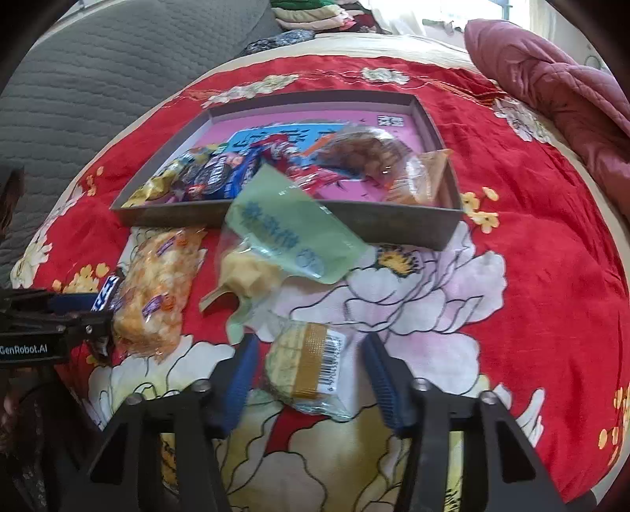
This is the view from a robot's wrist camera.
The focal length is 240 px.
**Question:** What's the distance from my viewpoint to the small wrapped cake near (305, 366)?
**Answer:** 0.097 metres

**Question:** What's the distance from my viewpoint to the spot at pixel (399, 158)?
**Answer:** 0.156 metres

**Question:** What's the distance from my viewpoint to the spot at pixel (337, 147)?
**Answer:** 0.170 metres

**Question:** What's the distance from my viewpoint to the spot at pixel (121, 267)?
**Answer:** 0.172 metres

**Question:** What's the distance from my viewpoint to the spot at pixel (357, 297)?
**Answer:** 0.133 metres

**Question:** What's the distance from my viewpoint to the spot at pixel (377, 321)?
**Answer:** 0.123 metres

